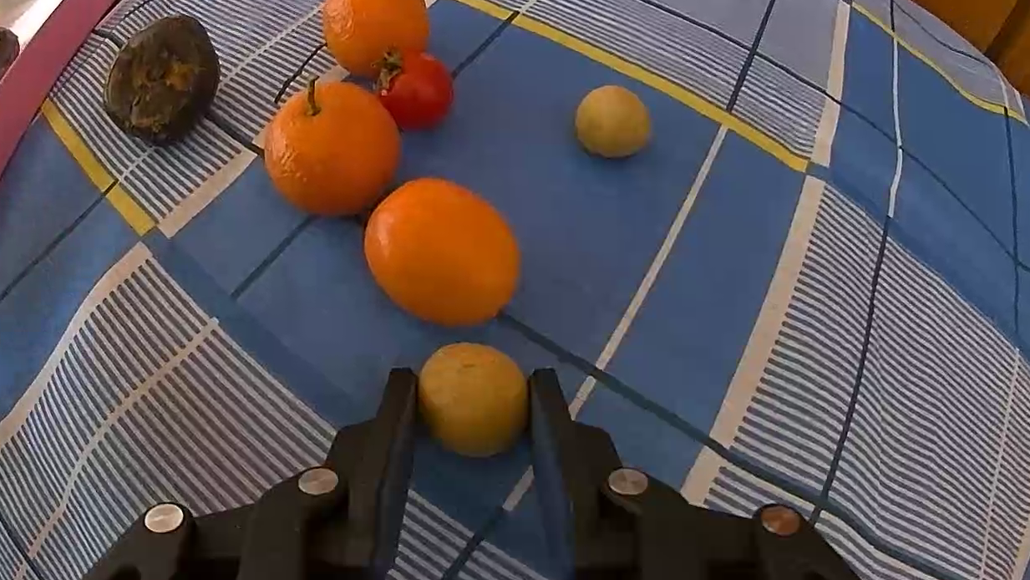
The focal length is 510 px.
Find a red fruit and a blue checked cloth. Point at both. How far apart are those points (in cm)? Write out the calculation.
Red fruit: pixel (414, 83), depth ≈ 15.3 cm
Blue checked cloth: pixel (860, 295), depth ≈ 13.5 cm
Gap across the image ≈ 16.2 cm
Depth gap = 15.3 - 13.5 = 1.8 cm
Distance = sqrt(gap across the image^2 + depth gap^2) = sqrt(16.2^2 + 1.8^2) = 16.3 cm
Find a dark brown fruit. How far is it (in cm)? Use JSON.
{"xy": [164, 76], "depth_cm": 15.4}
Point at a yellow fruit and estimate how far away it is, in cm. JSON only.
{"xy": [470, 389], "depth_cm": 10.9}
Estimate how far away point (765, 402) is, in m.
0.122
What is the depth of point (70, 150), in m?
0.165
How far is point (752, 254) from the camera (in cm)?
14.4
